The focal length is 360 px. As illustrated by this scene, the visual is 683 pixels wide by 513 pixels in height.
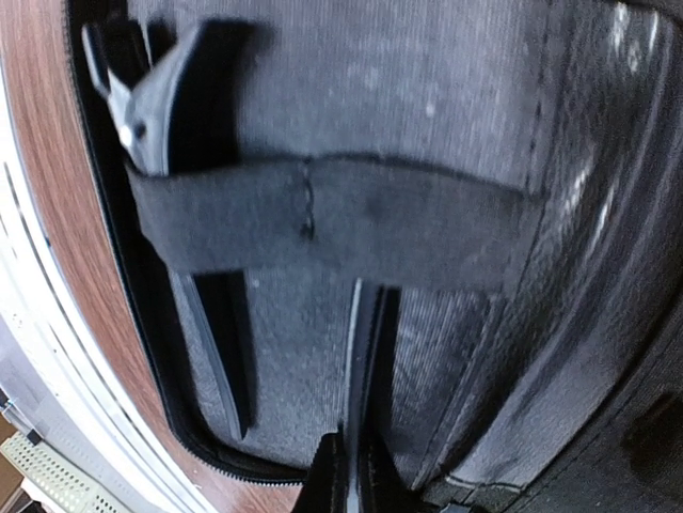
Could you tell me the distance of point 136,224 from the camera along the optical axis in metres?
0.070

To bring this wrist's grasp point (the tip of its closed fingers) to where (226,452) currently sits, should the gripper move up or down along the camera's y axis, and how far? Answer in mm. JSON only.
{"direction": "down", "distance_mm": 21}

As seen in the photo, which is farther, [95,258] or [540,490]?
[95,258]

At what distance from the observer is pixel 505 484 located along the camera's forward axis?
0.276 feet

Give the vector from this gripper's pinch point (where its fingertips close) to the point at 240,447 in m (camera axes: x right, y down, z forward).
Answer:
(-0.041, 0.016, 0.024)

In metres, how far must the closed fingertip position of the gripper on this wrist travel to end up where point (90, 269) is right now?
0.104

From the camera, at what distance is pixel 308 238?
62 millimetres

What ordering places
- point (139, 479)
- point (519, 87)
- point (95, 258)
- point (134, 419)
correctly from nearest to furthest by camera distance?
point (519, 87) → point (95, 258) → point (134, 419) → point (139, 479)

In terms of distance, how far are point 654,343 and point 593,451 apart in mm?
33

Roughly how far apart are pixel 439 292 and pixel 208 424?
10.0 cm

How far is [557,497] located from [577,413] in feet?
0.115

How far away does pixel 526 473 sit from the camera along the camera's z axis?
0.079 metres

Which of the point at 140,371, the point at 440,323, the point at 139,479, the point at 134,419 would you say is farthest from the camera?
the point at 139,479

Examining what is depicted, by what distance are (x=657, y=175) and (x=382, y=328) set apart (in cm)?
5.6

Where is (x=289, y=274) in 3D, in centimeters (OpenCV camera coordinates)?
(-1.1, 0.4, 6.9)

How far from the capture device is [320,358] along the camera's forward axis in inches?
3.11

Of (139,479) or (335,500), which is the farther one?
(139,479)

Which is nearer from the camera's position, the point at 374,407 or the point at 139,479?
the point at 374,407

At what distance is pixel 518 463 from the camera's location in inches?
3.07

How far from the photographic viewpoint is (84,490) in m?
0.415

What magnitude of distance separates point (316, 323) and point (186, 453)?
0.504ft

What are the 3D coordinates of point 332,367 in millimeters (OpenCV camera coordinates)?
(-3, 25, 79)

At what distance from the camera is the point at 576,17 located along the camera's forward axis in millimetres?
35

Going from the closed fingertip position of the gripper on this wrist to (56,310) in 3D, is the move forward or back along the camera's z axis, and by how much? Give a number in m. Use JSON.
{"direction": "forward", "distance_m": 0.040}

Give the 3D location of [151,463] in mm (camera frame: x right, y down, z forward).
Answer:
(-141, 150, 204)

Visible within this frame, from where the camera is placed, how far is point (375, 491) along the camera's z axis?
6.4 centimetres
